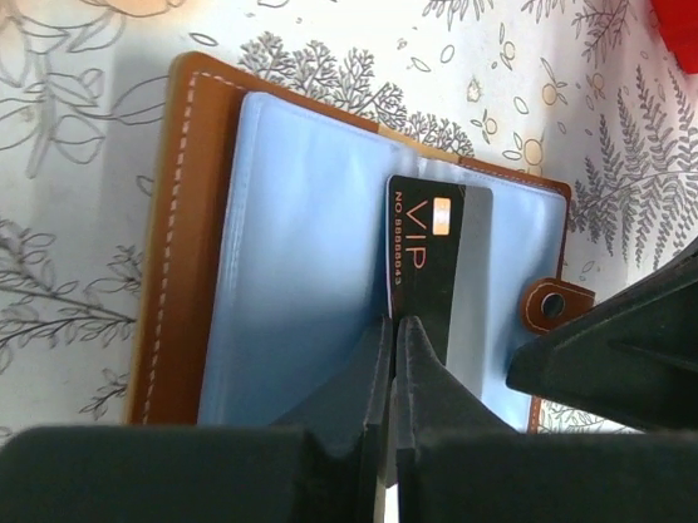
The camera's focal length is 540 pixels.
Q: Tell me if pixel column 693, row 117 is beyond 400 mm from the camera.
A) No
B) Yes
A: A) No
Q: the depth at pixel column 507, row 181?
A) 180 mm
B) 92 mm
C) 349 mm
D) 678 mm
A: A) 180 mm
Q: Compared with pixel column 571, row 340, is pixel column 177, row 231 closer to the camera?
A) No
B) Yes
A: B) Yes
